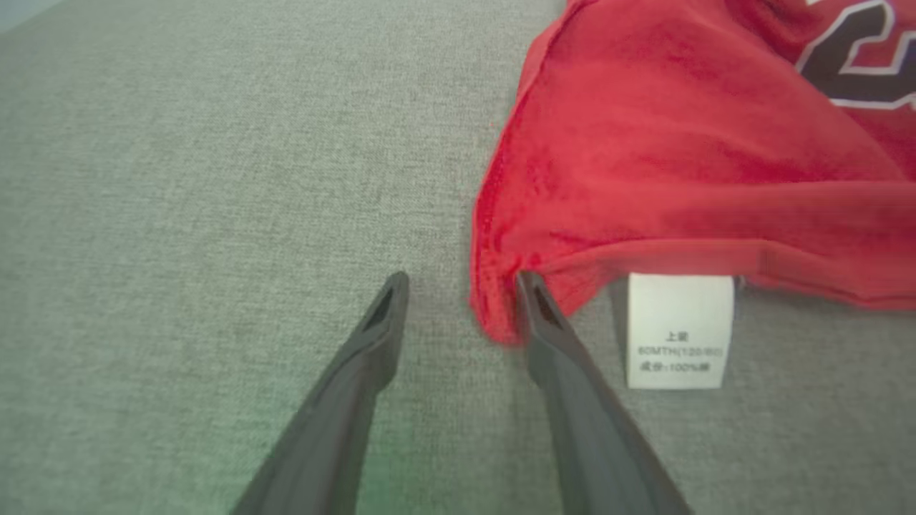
[INFO] grip width for the white care label seen at (682,305): 1.2 in
[INFO] the white care label seen at (682,305) camera depth: 4.0 in
